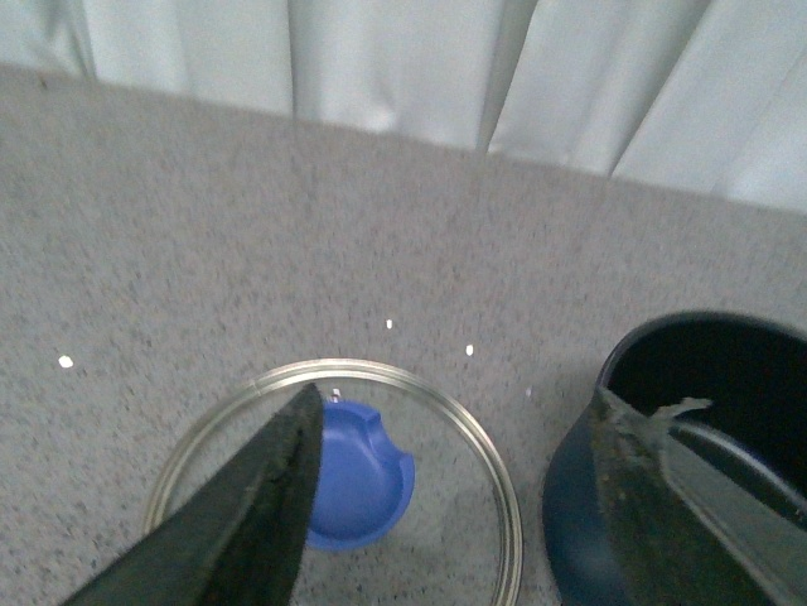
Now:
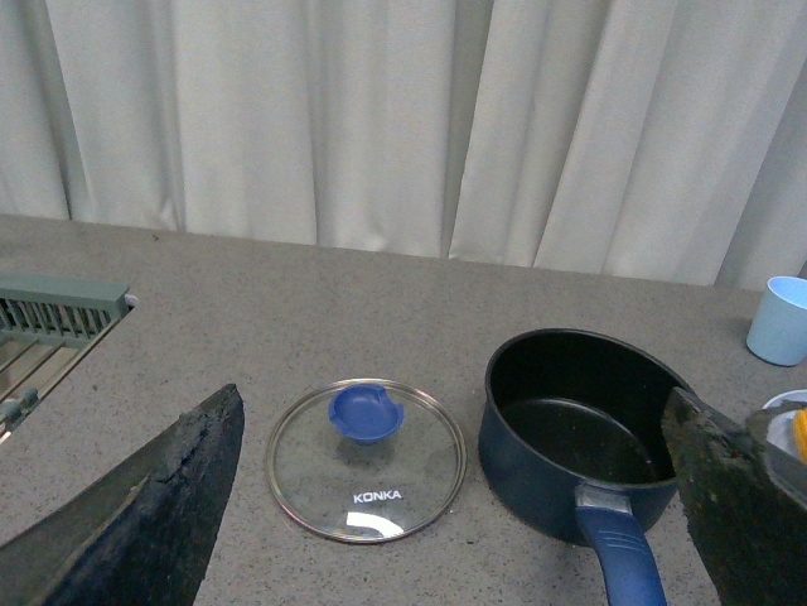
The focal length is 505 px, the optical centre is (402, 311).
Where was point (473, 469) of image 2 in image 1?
[531, 560]
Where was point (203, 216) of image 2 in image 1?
[119, 54]
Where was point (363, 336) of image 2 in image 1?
[351, 274]
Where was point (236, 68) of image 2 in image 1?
out of view
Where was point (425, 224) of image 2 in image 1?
[460, 93]
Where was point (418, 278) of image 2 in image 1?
[442, 179]
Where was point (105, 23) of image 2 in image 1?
out of view
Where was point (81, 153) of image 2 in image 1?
out of view
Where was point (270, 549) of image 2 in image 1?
out of view
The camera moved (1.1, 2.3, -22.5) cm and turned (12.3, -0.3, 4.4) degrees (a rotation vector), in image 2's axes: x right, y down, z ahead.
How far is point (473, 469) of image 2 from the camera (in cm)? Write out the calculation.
In image 1: (531, 560)
Lens distortion: small
Without the rotation = (531, 560) rotated by (-12.3, 0.3, -4.4) degrees = (579, 701)
Parallax in y = 701 - 469 = 232 px
Pixels from centre = 701 - 311 = 390 px
Depth = (focal length * move down - pixels from centre * move ahead) / parallax = (505 * 2.3 - 390 * (-22.5)) / 232 = (1161.5 - (-8775)) / 232 = 9936.5 / 232 = 42.8 cm
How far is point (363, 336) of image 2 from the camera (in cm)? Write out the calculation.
In image 1: (351, 274)
Lens distortion: small
Without the rotation = (351, 274) rotated by (-12.3, 0.3, -4.4) degrees = (355, 387)
Parallax in y = 387 - 336 = 51 px
Pixels from centre = 387 - 311 = 76 px
Depth = (focal length * move down - pixels from centre * move ahead) / parallax = (505 * 2.3 - 76 * (-22.5)) / 51 = (1161.5 - (-1710)) / 51 = 2871.5 / 51 = 56.3 cm
